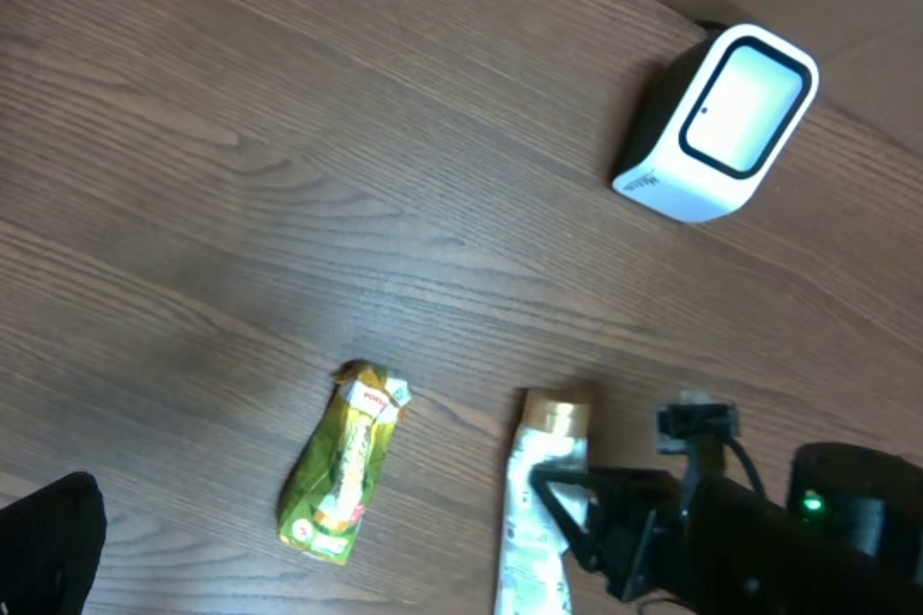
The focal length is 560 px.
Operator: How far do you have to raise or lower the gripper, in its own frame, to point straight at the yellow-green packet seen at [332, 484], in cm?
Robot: down 20.1
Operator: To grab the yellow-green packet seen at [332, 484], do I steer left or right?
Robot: left
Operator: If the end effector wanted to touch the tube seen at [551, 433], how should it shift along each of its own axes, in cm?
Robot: right 12.6; down 20.0; forward 27.0
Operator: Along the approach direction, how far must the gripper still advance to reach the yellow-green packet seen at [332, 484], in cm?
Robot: 21.6
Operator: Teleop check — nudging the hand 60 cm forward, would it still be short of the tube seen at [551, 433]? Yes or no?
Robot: No.
